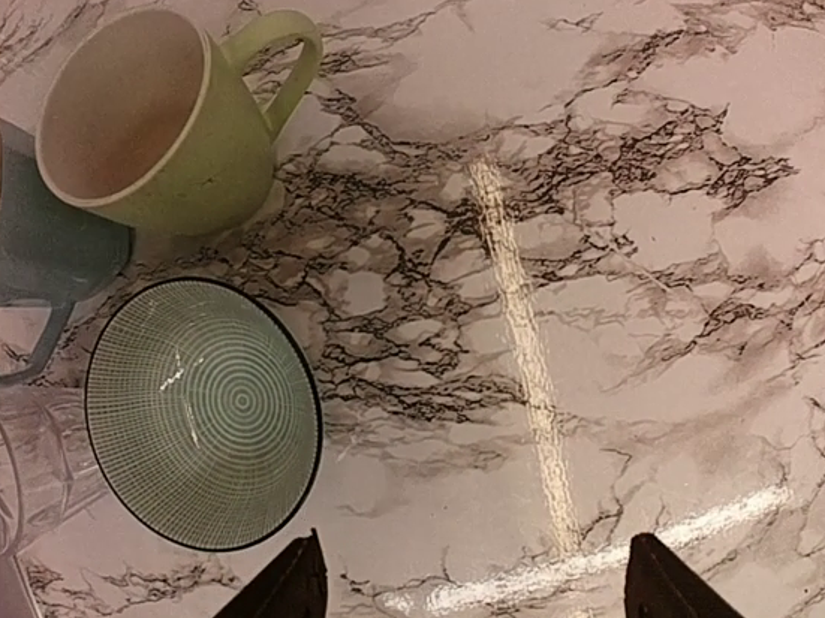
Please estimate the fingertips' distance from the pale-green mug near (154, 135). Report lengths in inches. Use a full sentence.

The distance separating the pale-green mug near (154, 135) from the fingertips is 9.2 inches.

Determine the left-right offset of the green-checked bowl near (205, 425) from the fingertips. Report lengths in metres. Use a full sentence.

Lining my fingers up with the green-checked bowl near (205, 425) takes a sideways move of 0.129 metres left.

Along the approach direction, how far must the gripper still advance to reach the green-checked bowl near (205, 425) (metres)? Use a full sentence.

Along where the gripper points, the separation between its tips and the green-checked bowl near (205, 425) is 0.110 metres.

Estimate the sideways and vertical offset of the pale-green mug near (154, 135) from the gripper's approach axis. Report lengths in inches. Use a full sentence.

It's 6.1 inches left and 3.0 inches up in the gripper's frame.

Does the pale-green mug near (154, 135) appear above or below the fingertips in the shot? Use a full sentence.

The pale-green mug near (154, 135) appears above the fingertips in the shot.

